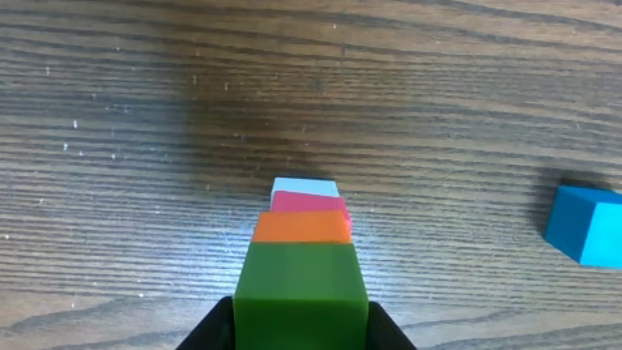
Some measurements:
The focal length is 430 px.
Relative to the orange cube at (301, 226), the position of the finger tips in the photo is lower.
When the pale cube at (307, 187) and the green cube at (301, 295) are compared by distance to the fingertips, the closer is the green cube.
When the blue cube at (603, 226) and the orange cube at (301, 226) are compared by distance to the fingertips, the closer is the orange cube.
